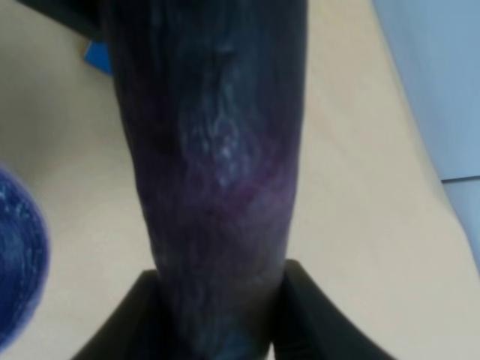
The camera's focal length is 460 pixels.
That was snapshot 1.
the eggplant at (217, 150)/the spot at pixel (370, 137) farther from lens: The spot at pixel (370, 137).
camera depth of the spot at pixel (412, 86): 14.5 inches.
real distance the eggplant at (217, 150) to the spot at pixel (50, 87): 7.8 inches.
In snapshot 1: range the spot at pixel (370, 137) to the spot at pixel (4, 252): 10.4 inches.
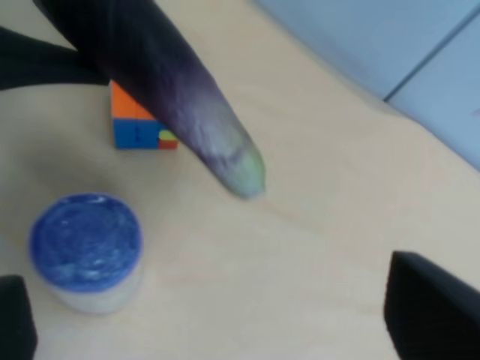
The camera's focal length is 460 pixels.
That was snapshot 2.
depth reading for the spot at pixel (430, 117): 19.2 inches.
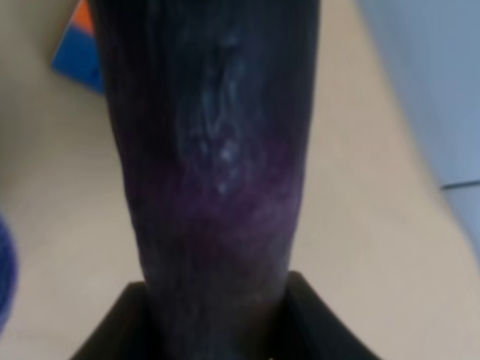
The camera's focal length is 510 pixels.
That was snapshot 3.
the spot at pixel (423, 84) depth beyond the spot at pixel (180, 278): 11.0 inches.
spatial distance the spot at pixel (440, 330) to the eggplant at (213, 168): 14.1 inches.
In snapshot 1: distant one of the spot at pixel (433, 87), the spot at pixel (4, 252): The spot at pixel (433, 87).
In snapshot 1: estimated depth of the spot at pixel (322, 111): 13.3 inches.
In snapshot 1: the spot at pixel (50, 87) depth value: 9.5 inches.
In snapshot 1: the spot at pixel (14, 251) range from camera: 8.8 inches.
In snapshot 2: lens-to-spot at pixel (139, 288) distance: 14.7 inches.
